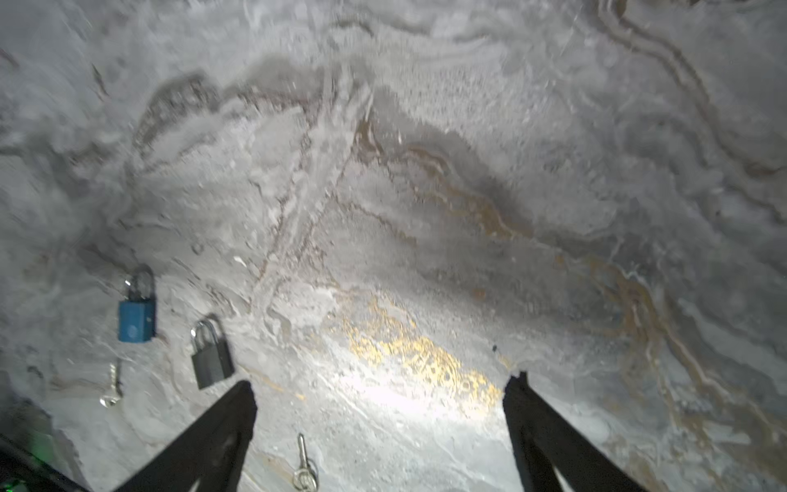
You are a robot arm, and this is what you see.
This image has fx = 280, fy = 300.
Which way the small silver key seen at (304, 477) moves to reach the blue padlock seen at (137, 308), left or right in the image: left.
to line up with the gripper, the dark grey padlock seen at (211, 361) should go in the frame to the right.
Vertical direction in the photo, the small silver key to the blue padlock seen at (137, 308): up.
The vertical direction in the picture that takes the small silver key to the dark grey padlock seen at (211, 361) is up.
